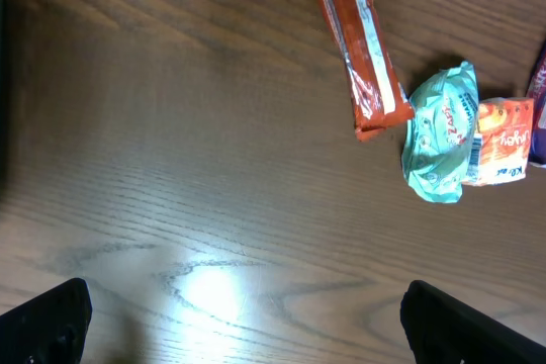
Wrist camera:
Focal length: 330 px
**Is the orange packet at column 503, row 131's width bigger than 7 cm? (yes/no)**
No

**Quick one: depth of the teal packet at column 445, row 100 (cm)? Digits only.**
26.1

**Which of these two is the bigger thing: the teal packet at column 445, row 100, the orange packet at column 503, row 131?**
teal packet

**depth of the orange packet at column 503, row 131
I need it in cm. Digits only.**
27.3

